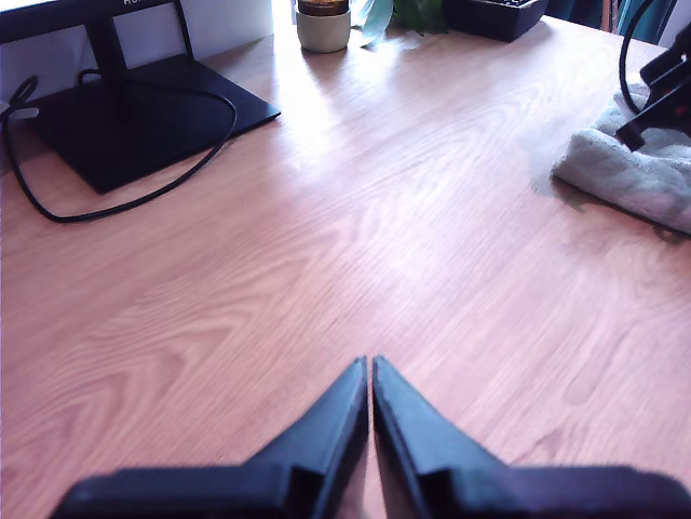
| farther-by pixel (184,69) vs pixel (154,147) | 4.0 inches. |
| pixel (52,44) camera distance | 17.4 inches. |
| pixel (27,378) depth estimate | 10.3 inches. |
